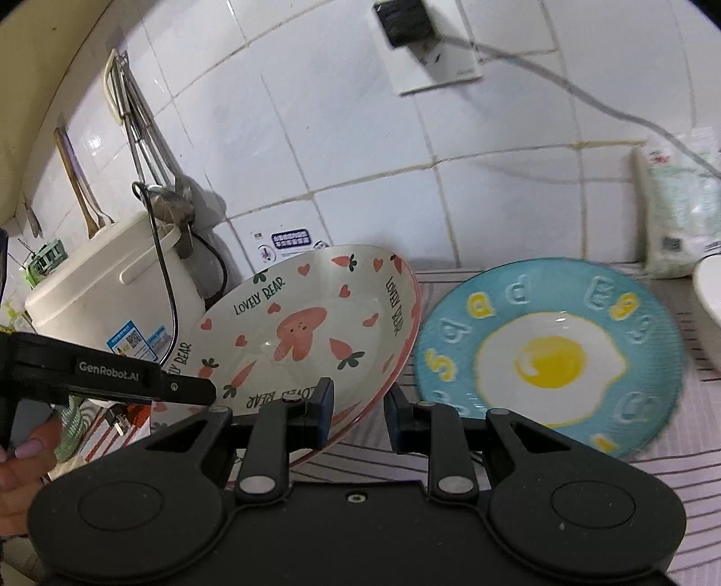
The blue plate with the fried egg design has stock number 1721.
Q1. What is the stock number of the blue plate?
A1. 1721

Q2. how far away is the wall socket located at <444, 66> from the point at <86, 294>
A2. 17.5 inches

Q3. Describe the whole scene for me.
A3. A black gripper is in front of two decorated plates, one with a pink bear and strawberries and the other blue with a fried egg design. Behind them is a white tiled wall with a plug in an outlet, and utensils hang at the left. Part of a person's hand shows at the left edge, and the surface below has a striped covering.

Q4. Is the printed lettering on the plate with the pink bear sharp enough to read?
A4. Yes, words such as "LOVELY BEAR" can be read clearly.

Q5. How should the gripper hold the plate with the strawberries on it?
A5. Gently by its rim, without squeezing hard.

